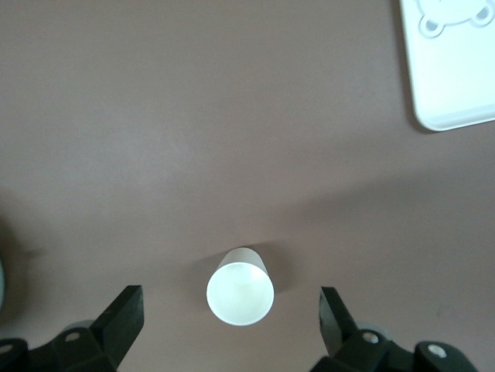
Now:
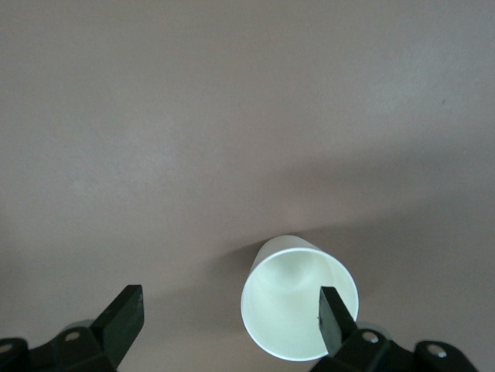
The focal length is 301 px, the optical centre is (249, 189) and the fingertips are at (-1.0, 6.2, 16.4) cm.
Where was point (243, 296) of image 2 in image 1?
[209, 286]
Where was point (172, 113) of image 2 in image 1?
[167, 167]
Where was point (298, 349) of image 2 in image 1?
[244, 318]
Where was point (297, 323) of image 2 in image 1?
[246, 303]
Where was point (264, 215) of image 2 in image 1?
[226, 234]
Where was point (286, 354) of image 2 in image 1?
[236, 321]
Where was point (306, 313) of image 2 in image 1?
[253, 297]
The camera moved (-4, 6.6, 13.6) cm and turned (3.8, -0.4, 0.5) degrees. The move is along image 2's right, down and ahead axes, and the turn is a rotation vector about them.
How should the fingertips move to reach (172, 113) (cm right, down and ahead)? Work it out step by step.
In image 1: (167, 167)
Lens distortion: small
Without the rotation = (167, 167) rotated by (-3.8, 0.4, -0.5) degrees = (169, 188)
Shift in y = 188 - 113 = 75 px
Pixels from centre = 188 - 189 = -1 px
Depth = (focal length * move down - pixels from centre * move ahead) / shift = (301 * 6.6 - (-1) * 13.6) / 75 = (1986.6 - (-13.6)) / 75 = 2000.2 / 75 = 26.7 cm
Right of the camera = (x - centre x) * depth / focal length = (172 - 249) * 26.7 / 301 = -6.8 cm
Down from the camera = (y - centre y) * depth / focal length = (113 - 189) * 26.7 / 301 = -6.7 cm
Offset = (right, down, depth) - fingertips = (-6.8, -6.7, 26.7) - (-1.0, 6.2, 16.4) = (-5.8, -12.9, 10.3) cm
Between the fingers? no
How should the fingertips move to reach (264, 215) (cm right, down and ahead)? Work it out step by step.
In image 1: (226, 234)
Lens distortion: small
Without the rotation = (226, 234) rotated by (-3.8, 0.4, -0.5) degrees = (228, 255)
Shift in y = 255 - 215 = 40 px
Pixels from centre = 255 - 189 = 66 px
Depth = (focal length * move down - pixels from centre * move ahead) / shift = (301 * 6.6 - 66 * 13.6) / 40 = (1986.6 - 897.6) / 40 = 1089 / 40 = 27.2 cm
Right of the camera = (x - centre x) * depth / focal length = (264 - 249) * 27.2 / 301 = 1.4 cm
Down from the camera = (y - centre y) * depth / focal length = (215 - 189) * 27.2 / 301 = 2.3 cm
Offset = (right, down, depth) - fingertips = (1.4, 2.3, 27.2) - (-1.0, 6.2, 16.4) = (2.4, -3.9, 10.8) cm
Between the fingers? no
